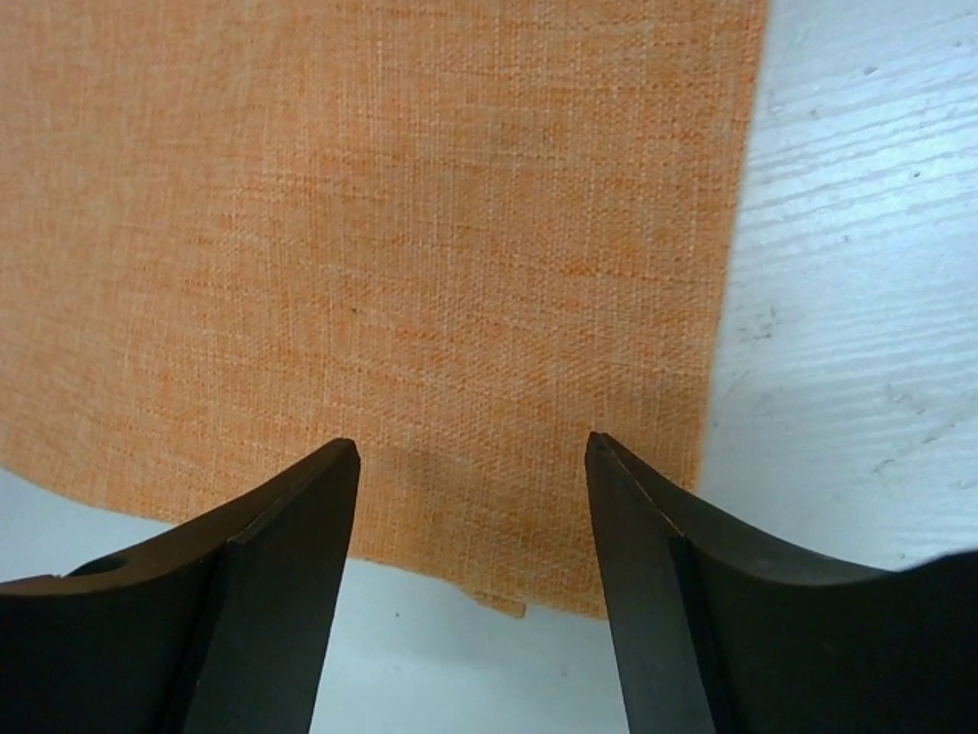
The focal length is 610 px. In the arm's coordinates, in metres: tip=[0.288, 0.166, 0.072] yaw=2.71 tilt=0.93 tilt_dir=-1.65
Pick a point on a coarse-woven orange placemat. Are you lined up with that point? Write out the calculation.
Coarse-woven orange placemat: pixel (422, 230)
Spot straight below the gripper: (524, 433)
Offset right in the picture ≈ -0.032 m
Offset up in the picture ≈ 0.063 m
Picture right, in the arm's axes = (cos(yaw), sin(yaw)) = (cos(2.71), sin(2.71)) = (-0.908, 0.418)
Picture up, in the arm's axes = (-sin(yaw), cos(yaw)) = (-0.418, -0.908)
Move = offset right × picture right + offset up × picture up = -0.032 × (-0.908, 0.418) + 0.063 × (-0.418, -0.908) = (0.003, -0.071) m
New position = tip + move = (0.288, 0.166) + (0.003, -0.071) = (0.291, 0.095) m
Distance to move = √(0.003² + (-0.071)²) = 0.071 m
Lined up (within 0.02 m)? 0.071 ≥ 0.02, so no
